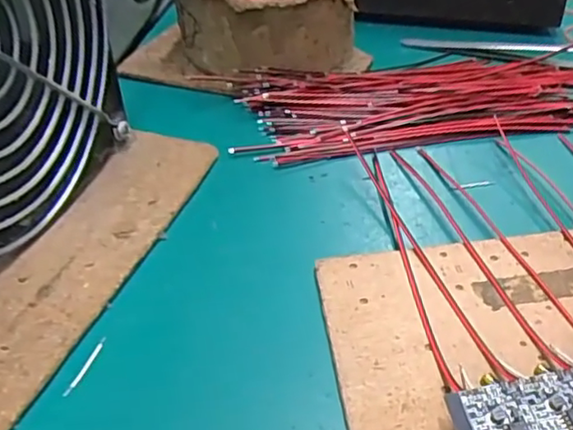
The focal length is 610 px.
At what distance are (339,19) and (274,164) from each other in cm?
8.9

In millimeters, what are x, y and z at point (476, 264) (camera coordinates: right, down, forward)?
(61, 16, 189)

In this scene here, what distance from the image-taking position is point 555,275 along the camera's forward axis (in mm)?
183

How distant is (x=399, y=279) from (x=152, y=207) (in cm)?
8.9

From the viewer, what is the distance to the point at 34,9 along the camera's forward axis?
194 mm

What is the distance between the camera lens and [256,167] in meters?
0.24

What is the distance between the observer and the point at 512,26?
0.35m

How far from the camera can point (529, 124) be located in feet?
0.86

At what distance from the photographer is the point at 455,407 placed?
138 mm

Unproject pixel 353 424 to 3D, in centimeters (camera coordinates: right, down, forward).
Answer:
(1.7, 5.2, 14.7)

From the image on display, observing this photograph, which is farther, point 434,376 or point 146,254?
point 146,254

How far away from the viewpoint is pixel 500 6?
1.127ft

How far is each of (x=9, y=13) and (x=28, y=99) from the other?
0.02 m

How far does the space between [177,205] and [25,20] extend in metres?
0.07

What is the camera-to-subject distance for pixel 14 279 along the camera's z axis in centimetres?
19.5

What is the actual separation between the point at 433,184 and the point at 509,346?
0.09 meters

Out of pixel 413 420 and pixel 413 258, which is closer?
pixel 413 420

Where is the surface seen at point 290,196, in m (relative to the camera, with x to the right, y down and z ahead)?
(0.002, -0.006, 0.231)

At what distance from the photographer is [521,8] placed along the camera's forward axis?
341 millimetres

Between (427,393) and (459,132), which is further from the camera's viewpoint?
(459,132)

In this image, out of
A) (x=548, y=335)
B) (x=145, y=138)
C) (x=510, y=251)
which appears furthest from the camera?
(x=145, y=138)

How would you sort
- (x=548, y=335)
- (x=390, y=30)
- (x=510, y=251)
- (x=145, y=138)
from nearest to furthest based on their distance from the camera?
(x=548, y=335)
(x=510, y=251)
(x=145, y=138)
(x=390, y=30)
